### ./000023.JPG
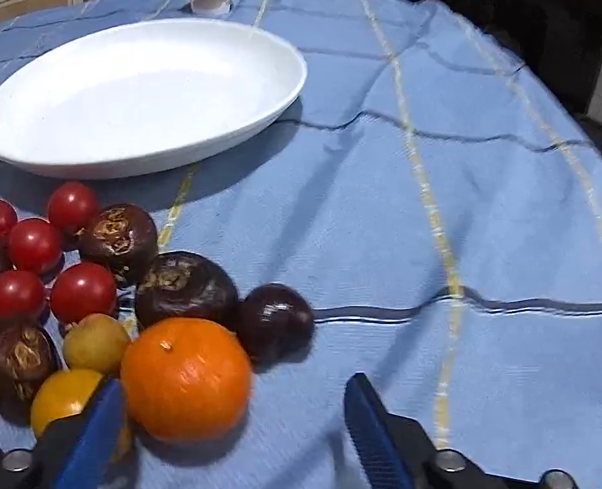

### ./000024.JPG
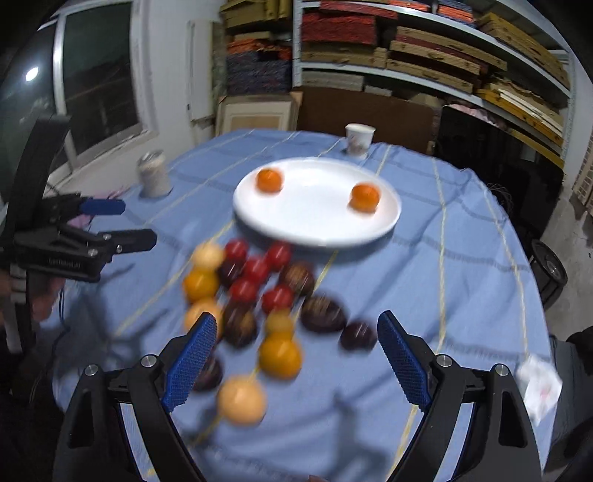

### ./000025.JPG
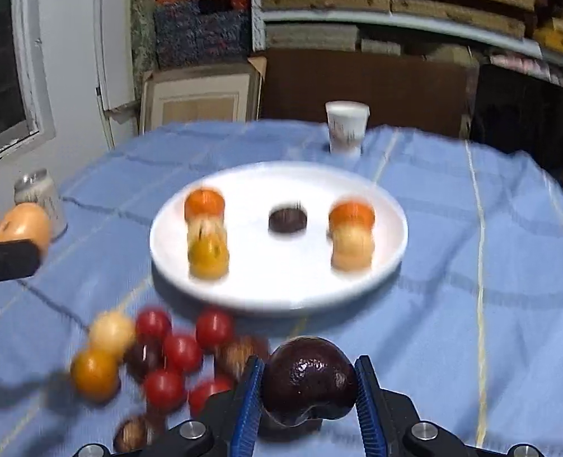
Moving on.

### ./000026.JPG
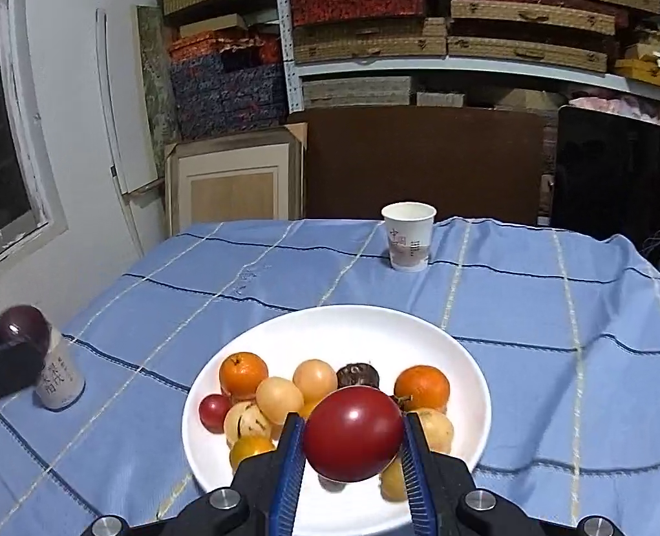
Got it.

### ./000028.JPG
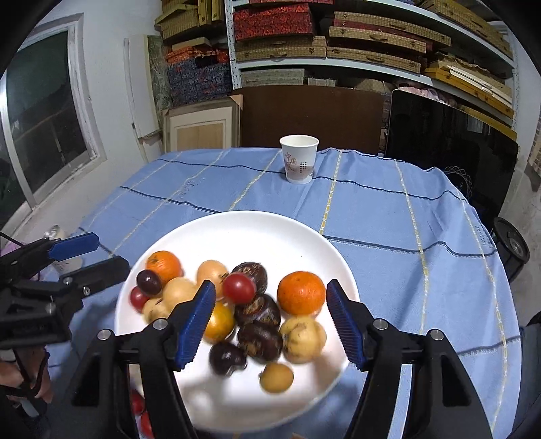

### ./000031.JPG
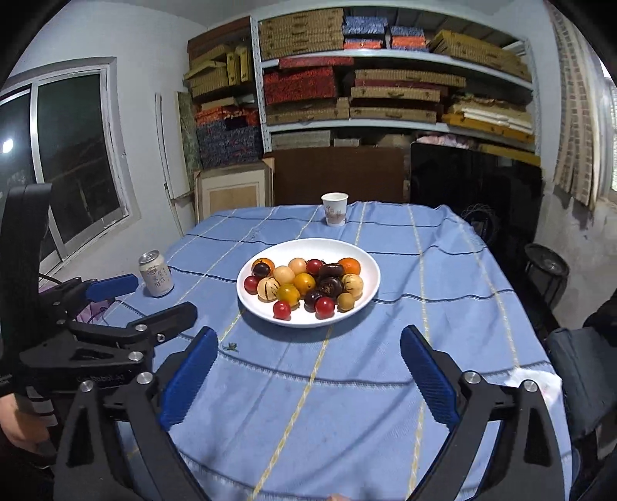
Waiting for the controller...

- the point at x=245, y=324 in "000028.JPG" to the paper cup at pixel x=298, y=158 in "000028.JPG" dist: 30.0 cm
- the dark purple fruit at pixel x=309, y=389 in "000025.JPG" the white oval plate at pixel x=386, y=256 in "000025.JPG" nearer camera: The dark purple fruit
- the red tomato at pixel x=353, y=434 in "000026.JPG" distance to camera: 10.3 cm
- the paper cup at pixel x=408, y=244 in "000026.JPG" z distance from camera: 53.2 cm
